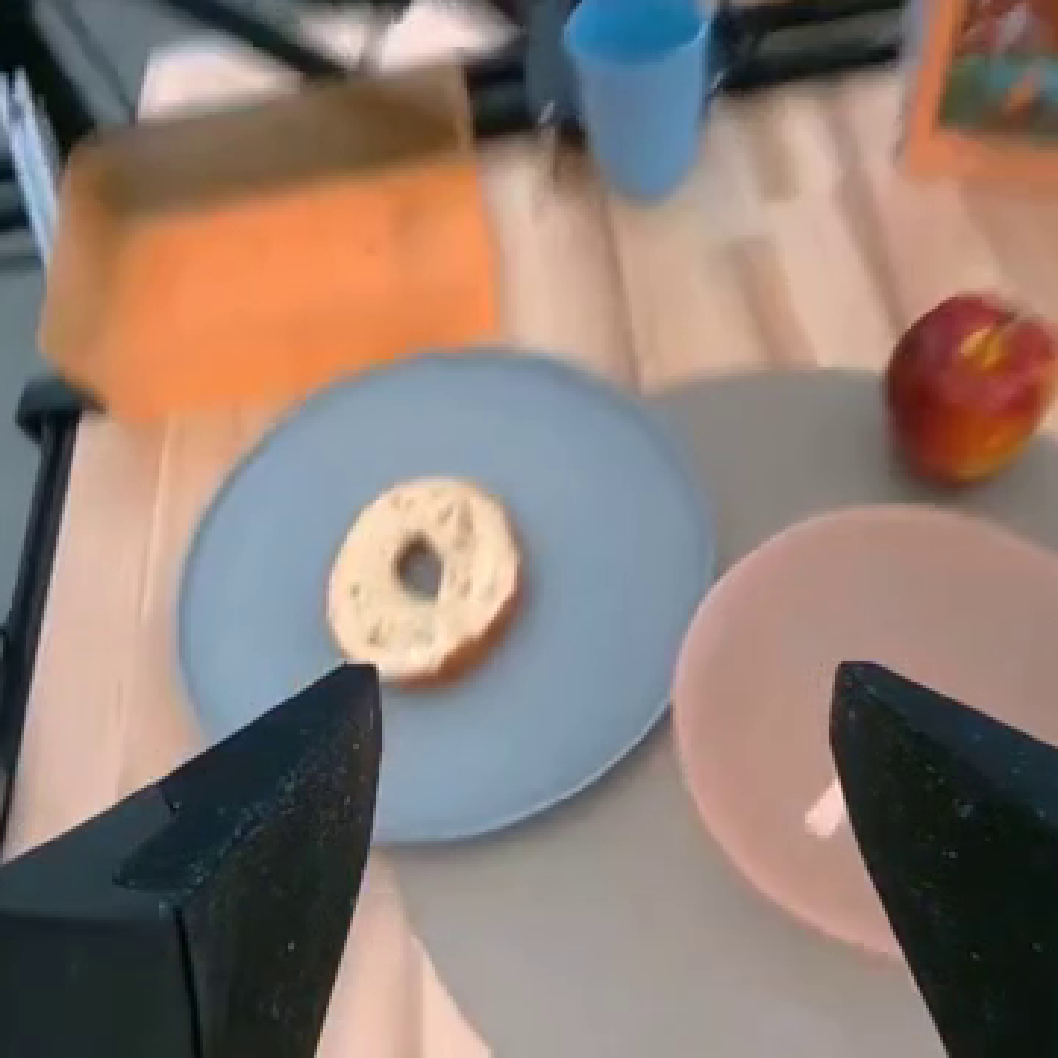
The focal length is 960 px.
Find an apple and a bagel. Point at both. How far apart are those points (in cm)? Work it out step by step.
Apple: pixel (977, 368), depth: about 40.4 cm
Bagel: pixel (412, 633), depth: about 44.3 cm
Gap in the image plane: about 27.0 cm
Depth gap = 44.3 - 40.4 = 3.9 cm
Total distance = sqrt(gap in the image plane^2 + depth gap^2) = sqrt(27.0^2 + 3.9^2) = 27.3 cm
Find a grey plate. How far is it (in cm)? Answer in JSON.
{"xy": [506, 736], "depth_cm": 43.0}
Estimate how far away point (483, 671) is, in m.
0.45
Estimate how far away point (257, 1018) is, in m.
0.07
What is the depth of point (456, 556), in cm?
46.3
